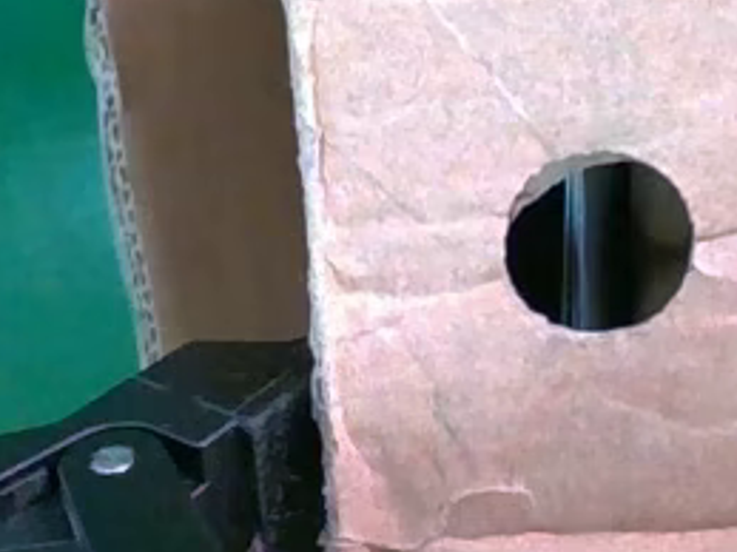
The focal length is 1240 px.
So how far is the spot at column 690, row 27 from the spot at column 527, row 112? Answer in m. No need to be exact.
Answer: Around 0.02 m.
Say the depth of the spot at column 468, row 394. Answer in m. No need to be exact.
Answer: Around 0.13 m.
Please tell me the depth of the spot at column 359, row 473 as seen from the camera. Answer in m. No need to be exact.
Answer: Around 0.13 m.
Check: the spot at column 456, row 470 nearer than 0.2 m to camera? Reply YES or NO.
Answer: YES.
depth from camera for the spot at column 690, row 27
Answer in m. No need to be exact.
Answer: Around 0.12 m.
distance camera the spot at column 547, row 12
Answer in m. No need to be exact.
Answer: Around 0.12 m.
